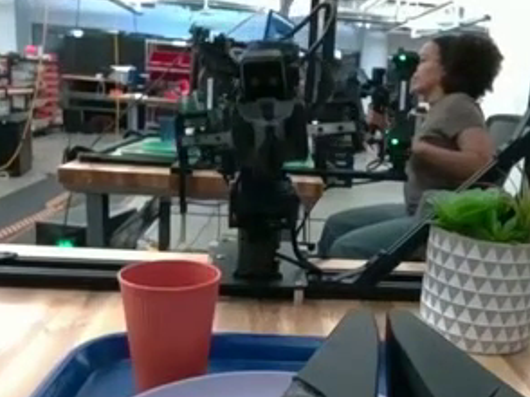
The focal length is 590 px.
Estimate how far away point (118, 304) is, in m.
0.679
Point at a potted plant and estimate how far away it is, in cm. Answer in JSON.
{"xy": [487, 251], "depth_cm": 59.1}
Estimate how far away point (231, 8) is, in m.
4.848
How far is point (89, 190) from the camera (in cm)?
167.4
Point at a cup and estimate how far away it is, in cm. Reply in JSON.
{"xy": [170, 323], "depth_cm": 45.1}
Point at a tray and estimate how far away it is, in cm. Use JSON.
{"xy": [87, 385], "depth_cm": 50.0}
